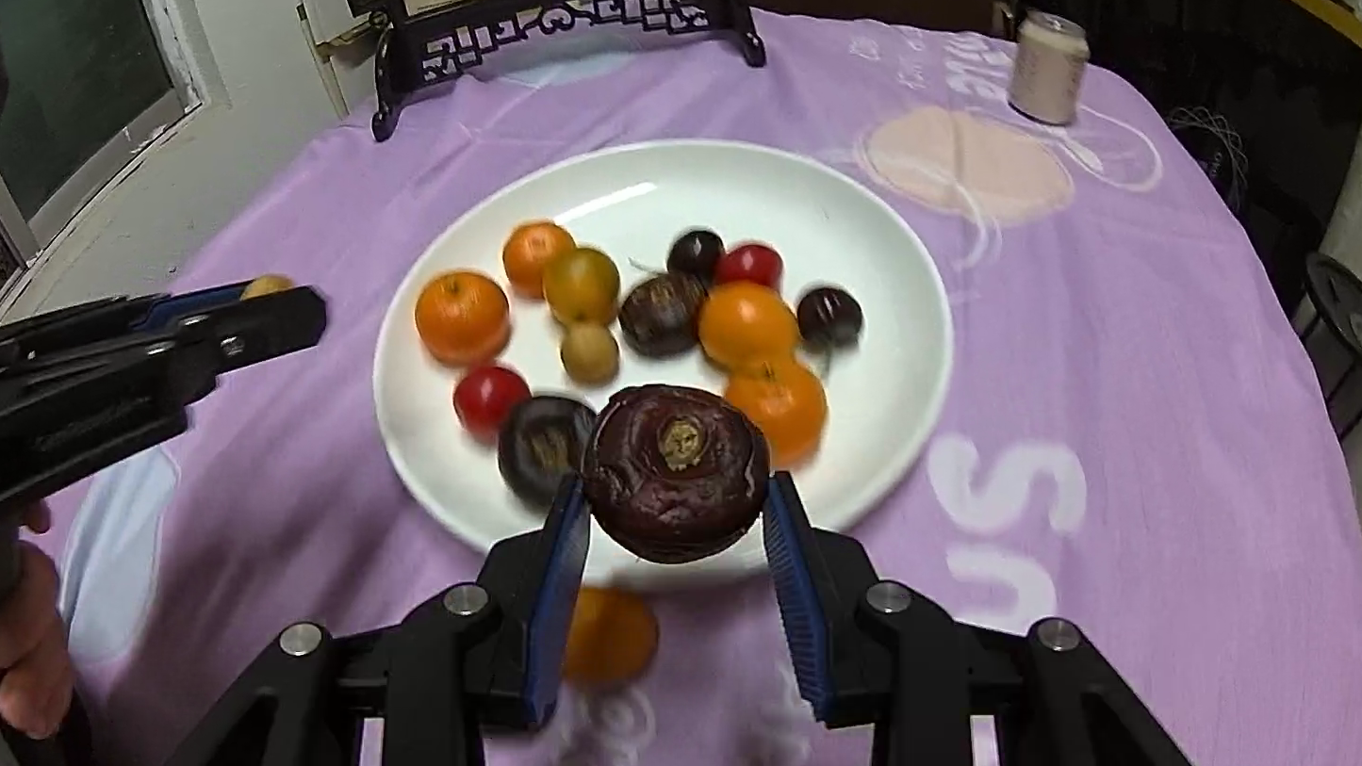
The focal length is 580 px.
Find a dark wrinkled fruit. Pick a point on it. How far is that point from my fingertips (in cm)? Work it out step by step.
Where the fingertips would meet: at (685, 502), depth ≈ 12.9 cm
Dark wrinkled fruit: at (659, 312), depth ≈ 24.9 cm
Forward = object depth - fingertip depth = 24.9 - 12.9 = 12.0 cm
Right of the fingertips ≈ -1.0 cm
Down from the fingertips ≈ -5.0 cm
Distance = sqrt(forward^2 + right^2 + down^2) = sqrt(12.0^2 + (-1.0)^2 + (-5.0)^2) = 13.0 cm
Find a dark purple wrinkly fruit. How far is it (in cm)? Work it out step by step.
Pixel: (675, 465)
Edge pixels: (583, 456), (764, 494)
Apparent span = sqrt((764 - 583)^2 + (494 - 456)^2) = 185 px
Real span ≈ 3.7 cm
Depth = focal length * real span / apparent span = 580 * 3.7 / 185 = 11.6 cm
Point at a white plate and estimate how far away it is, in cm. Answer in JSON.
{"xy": [622, 202], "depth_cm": 32.8}
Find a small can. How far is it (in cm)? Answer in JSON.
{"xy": [1052, 61], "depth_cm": 36.2}
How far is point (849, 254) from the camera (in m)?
0.281
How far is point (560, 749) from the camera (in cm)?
15.6
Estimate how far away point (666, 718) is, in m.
0.162
